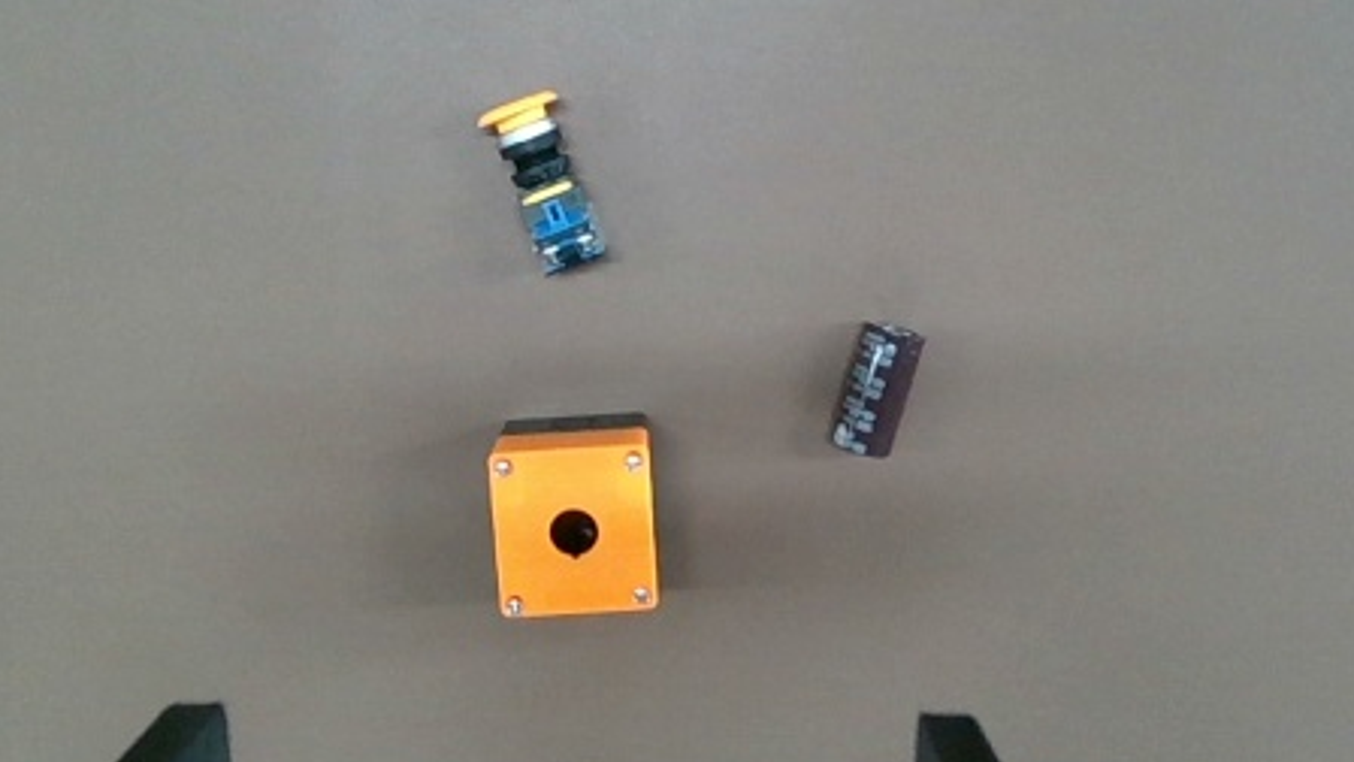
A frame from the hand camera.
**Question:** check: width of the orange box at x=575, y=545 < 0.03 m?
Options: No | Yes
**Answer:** No

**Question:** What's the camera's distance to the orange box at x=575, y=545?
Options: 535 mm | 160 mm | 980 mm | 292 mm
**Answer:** 535 mm

